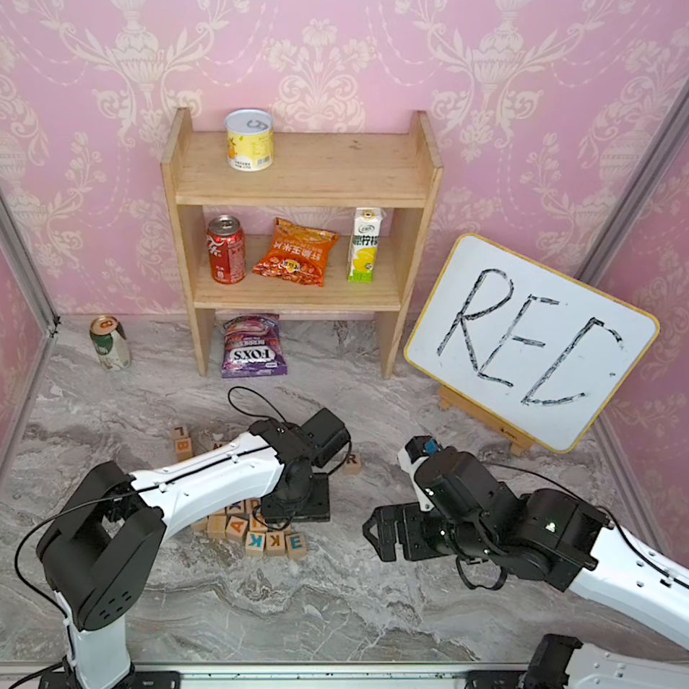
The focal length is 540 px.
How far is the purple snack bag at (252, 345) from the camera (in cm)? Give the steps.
Edge pixels: (224, 347), (280, 343)
True size ≈ 12.3 cm
Size in pixels = √((280 - 224)² + (347 - 343)²) = 56 px
Depth = focal length · true size / size in pixels = 540 · 12.3 / 56 = 118.6 cm
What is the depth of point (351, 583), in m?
0.859
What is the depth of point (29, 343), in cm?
119.6
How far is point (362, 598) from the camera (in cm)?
84.3
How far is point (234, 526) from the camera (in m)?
0.889
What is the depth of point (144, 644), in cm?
80.7
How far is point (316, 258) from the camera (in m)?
0.986
